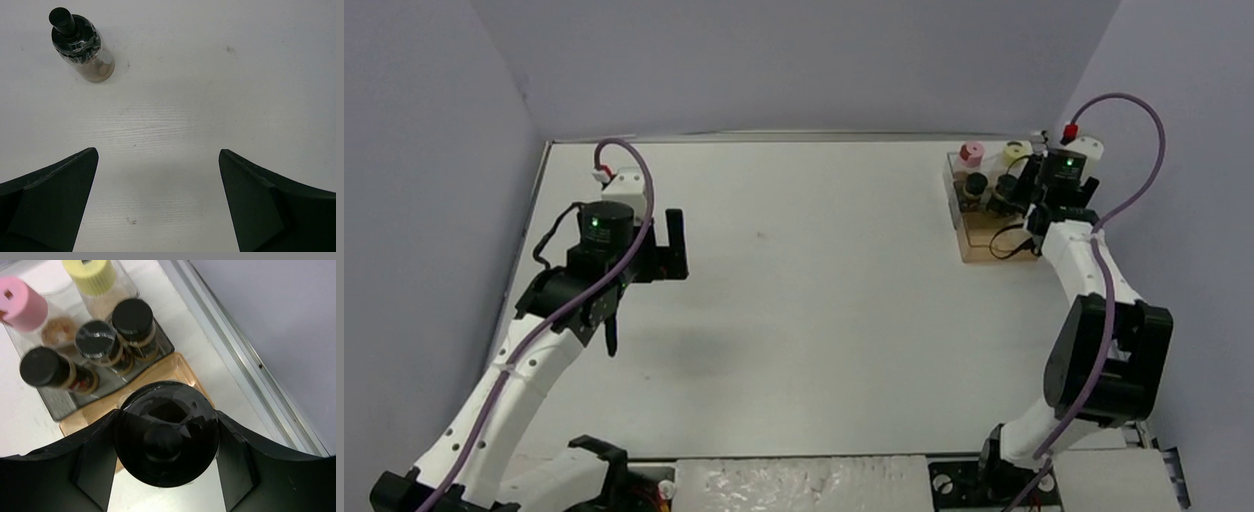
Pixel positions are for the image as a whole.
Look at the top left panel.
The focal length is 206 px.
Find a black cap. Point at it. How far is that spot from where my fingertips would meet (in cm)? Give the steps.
Where the fingertips would meet: at (158, 152), depth ≈ 14.9 cm
Black cap: at (63, 21), depth ≈ 22.8 cm
Forward = object depth - fingertip depth = 22.8 - 14.9 = 7.9 cm
Right of the fingertips ≈ -11.0 cm
Down from the fingertips ≈ -13.9 cm
Distance = sqrt(forward^2 + right^2 + down^2) = sqrt(7.9^2 + (-11.0)^2 + (-13.9)^2) = 19.4 cm
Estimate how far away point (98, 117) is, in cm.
35.9
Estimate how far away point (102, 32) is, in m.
0.374
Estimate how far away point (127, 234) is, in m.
0.341
